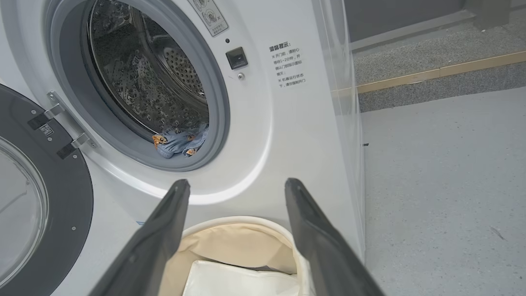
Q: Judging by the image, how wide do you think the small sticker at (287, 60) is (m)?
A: 0.033 m
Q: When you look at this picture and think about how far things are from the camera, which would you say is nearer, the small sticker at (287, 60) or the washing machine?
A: The small sticker
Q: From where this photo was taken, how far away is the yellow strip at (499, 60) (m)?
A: 0.690 m
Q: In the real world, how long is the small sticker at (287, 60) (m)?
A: 0.048 m
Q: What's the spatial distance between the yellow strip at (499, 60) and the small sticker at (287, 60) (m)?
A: 0.891 m
